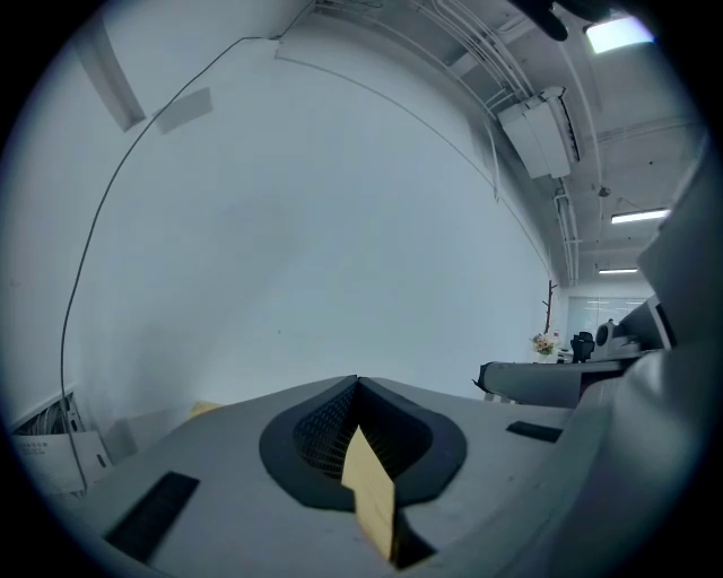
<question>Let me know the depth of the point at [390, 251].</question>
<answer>0.567 m.</answer>
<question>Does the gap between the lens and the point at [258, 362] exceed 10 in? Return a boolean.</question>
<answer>True</answer>
